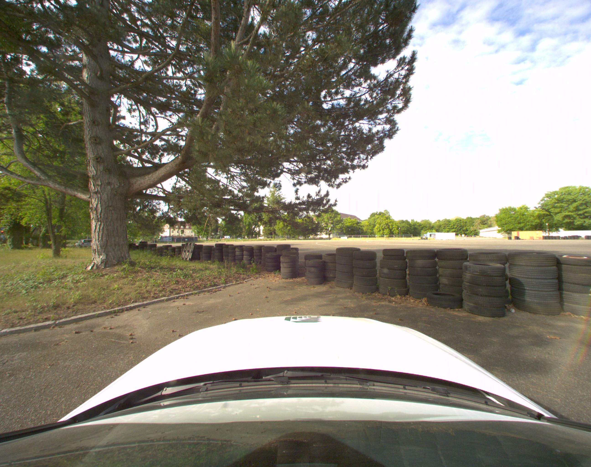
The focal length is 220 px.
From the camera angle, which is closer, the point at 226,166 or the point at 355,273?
the point at 226,166

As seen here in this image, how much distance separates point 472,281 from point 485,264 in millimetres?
658

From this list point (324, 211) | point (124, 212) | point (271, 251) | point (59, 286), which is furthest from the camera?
point (271, 251)

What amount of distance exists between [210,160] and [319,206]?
8.89 m

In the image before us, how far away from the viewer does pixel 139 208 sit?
13.6 meters

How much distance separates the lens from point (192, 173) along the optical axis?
5344 millimetres

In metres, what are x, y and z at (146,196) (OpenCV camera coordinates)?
(-5.84, -1.34, 8.45)

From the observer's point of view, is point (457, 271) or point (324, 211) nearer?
point (457, 271)

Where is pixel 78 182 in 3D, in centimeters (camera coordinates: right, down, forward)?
(-1231, -274, 1233)

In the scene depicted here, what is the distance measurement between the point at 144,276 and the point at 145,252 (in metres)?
11.6

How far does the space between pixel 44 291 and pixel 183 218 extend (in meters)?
9.50

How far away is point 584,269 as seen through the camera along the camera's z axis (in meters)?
3.93

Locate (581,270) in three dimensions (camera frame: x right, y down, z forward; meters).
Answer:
(5.03, 0.67, 3.95)

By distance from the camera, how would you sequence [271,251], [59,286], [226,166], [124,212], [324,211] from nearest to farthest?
[226,166]
[59,286]
[124,212]
[324,211]
[271,251]

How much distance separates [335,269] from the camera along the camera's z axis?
712 cm

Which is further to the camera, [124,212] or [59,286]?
[124,212]

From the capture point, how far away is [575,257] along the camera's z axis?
4.07m

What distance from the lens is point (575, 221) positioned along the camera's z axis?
241ft

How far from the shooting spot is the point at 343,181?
361 inches

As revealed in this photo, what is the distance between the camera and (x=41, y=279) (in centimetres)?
716

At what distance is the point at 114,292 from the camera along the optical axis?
5332 mm

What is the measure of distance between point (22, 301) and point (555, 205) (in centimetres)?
11738

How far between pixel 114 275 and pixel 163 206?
18.9ft
